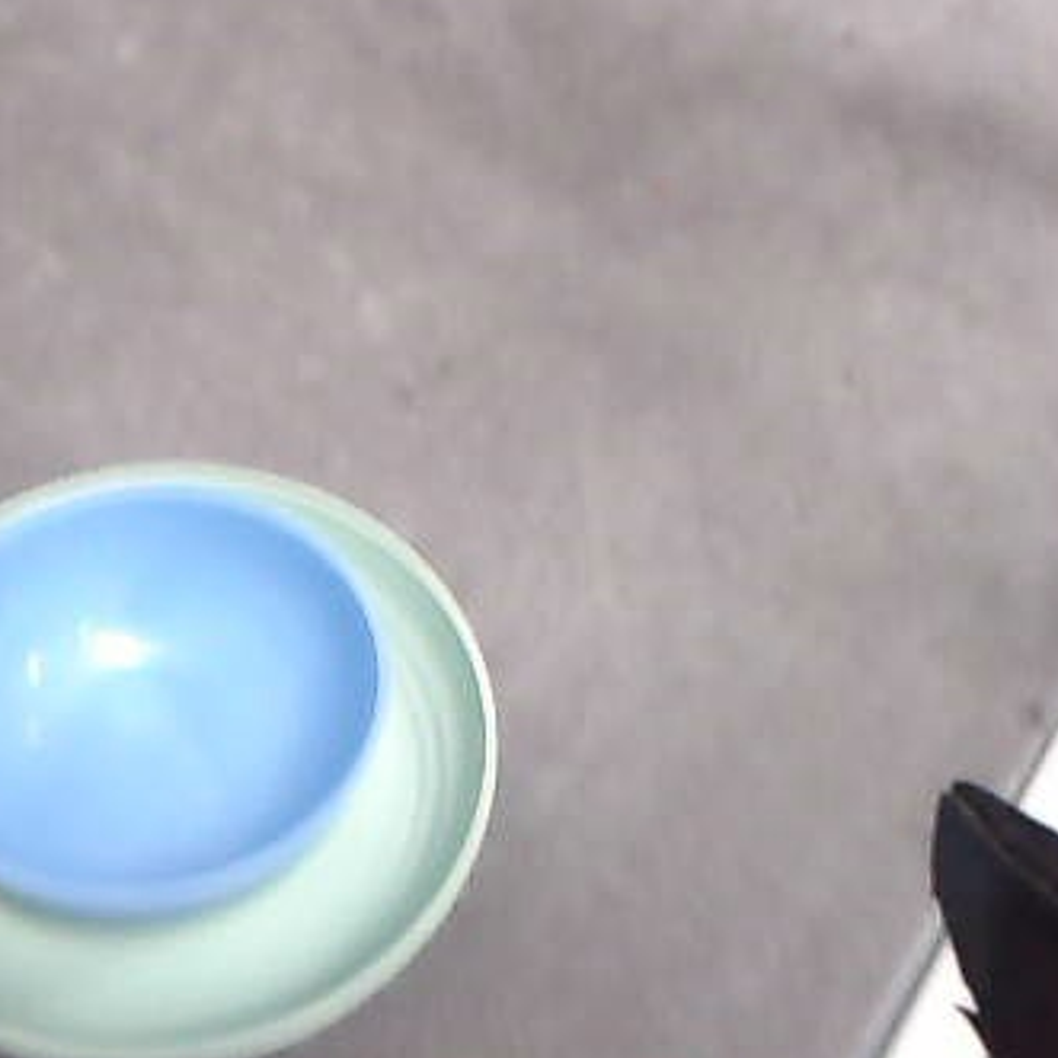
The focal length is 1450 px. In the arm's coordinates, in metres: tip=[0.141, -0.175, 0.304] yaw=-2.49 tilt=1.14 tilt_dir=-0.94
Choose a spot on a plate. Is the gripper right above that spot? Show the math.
Plate: at (429, 775)
Where the gripper would land: below the picture
Error right in the picture ≈ 0.016 m
Error up in the picture ≈ 0.184 m
Picture right, in the arm's axes = (cos(yaw), sin(yaw)) = (cos(-2.49), sin(-2.49)) = (-0.795, -0.606)
Picture up, in the arm's axes = (-sin(yaw), cos(yaw)) = (0.606, -0.795)
Move = error right × picture right + error up × picture up = 0.016 × (-0.795, -0.606) + 0.184 × (0.606, -0.795) = (0.099, -0.156) m
Target = tip + move = (0.141, -0.175) + (0.099, -0.156) = (0.240, -0.331) m
Length of the move = √(0.099² + (-0.156)²) = 0.185 m
Lined up (within 0.02 m)? 0.185 ≥ 0.02, so no
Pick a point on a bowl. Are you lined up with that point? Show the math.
Bowl: at (132, 692)
Where the gripper would land: below the picture
Error right in the picture ≈ -0.078 m
Error up in the picture ≈ 0.216 m
Picture right, in the arm's axes = (cos(yaw), sin(yaw)) = (cos(-2.49), sin(-2.49)) = (-0.795, -0.606)
Picture up, in the arm's axes = (-sin(yaw), cos(yaw)) = (0.606, -0.795)
Move = error right × picture right + error up × picture up = -0.078 × (-0.795, -0.606) + 0.216 × (0.606, -0.795) = (0.193, -0.124) m
Target = tip + move = (0.141, -0.175) + (0.193, -0.124) = (0.334, -0.299) m
Length of the move = √(0.193² + (-0.124)²) = 0.229 m
Lined up (within 0.02 m)? 0.229 ≥ 0.02, so no
